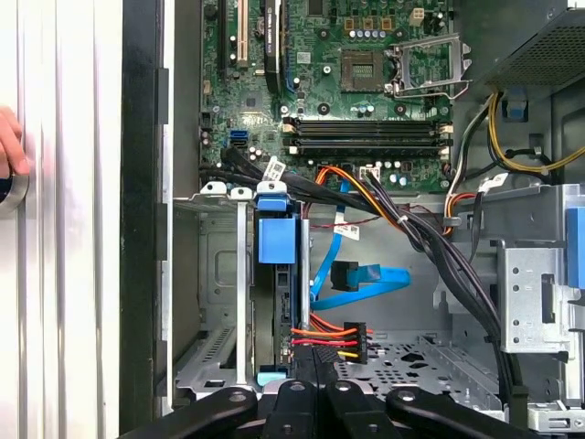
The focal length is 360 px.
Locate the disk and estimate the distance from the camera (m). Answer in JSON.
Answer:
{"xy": [276, 240], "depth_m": 0.213}

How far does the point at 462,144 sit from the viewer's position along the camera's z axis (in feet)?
1.148

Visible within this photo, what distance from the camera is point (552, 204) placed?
0.714 ft

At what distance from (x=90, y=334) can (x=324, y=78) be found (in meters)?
0.353

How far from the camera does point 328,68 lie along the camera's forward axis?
0.355 meters

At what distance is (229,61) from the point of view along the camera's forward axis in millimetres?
355

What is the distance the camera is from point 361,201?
0.998ft

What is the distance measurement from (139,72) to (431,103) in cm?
26.9

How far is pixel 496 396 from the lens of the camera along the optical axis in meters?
0.231

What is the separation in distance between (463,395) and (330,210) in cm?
19.6

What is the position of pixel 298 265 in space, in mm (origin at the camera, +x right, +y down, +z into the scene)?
(5, 26, 225)

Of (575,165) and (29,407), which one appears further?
(29,407)

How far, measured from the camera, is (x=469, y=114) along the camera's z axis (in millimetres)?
365

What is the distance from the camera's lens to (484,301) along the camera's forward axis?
0.247m

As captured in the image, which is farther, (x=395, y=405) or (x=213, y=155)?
(x=213, y=155)

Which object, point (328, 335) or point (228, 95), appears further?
point (228, 95)

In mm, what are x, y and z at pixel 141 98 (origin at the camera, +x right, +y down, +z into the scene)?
(-81, -68, 197)

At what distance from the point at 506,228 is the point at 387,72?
0.619 feet
